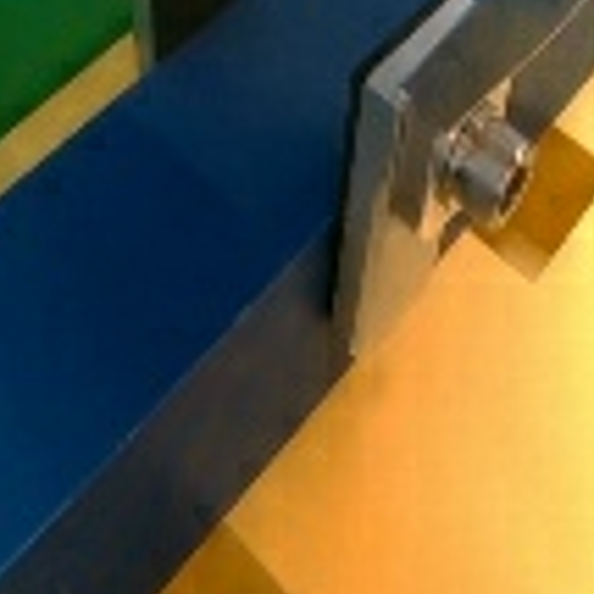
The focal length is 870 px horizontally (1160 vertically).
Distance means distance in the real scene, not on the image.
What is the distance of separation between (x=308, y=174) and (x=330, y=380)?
0.034m

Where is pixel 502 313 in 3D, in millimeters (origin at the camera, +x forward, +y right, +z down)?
(167, 38, 3)

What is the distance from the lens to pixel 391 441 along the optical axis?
15.1 cm

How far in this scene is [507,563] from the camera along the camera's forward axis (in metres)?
0.142

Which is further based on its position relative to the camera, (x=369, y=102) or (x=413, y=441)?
(x=413, y=441)

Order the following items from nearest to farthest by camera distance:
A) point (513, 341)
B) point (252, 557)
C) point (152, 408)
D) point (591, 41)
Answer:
point (152, 408), point (252, 557), point (513, 341), point (591, 41)

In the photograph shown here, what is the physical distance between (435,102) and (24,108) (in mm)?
103

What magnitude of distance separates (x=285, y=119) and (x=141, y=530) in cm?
5.1

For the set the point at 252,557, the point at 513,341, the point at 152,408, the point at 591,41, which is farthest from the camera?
the point at 591,41

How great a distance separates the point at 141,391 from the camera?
0.351ft

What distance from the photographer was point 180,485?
4.75 inches

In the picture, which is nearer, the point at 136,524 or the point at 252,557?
the point at 136,524

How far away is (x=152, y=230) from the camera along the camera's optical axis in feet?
0.396

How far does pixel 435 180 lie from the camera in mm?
117

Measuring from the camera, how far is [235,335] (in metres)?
0.115

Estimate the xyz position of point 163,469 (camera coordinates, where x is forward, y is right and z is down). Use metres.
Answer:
(0.114, -0.018, 0.017)

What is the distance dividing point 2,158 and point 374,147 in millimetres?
94

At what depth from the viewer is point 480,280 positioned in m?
0.170

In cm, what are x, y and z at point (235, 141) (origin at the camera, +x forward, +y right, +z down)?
(13.0, -0.9, -1.7)

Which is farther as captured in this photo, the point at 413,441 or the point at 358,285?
the point at 413,441

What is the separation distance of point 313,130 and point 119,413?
4.7 centimetres

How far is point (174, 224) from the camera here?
0.121 metres

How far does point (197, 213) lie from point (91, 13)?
7.8cm
